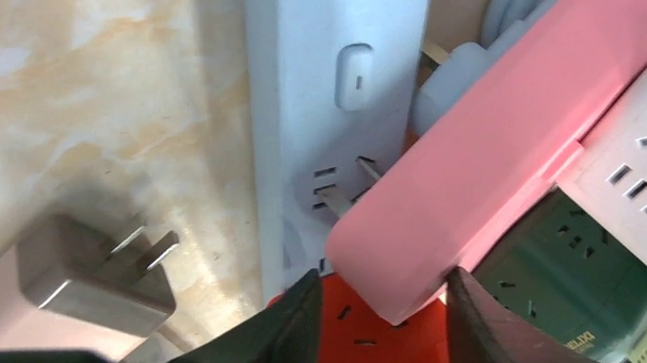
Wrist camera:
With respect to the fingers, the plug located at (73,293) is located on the left.
